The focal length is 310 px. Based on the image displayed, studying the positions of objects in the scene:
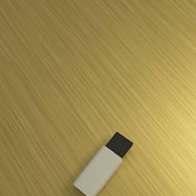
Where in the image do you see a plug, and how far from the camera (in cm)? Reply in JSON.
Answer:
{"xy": [102, 165], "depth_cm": 22.3}

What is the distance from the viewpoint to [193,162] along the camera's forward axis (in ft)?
0.784

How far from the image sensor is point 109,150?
0.745 ft

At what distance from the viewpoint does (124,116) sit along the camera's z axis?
0.253m

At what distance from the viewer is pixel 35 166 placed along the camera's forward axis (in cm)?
24.2

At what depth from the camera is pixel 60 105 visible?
25.9cm

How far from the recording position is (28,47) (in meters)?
0.280
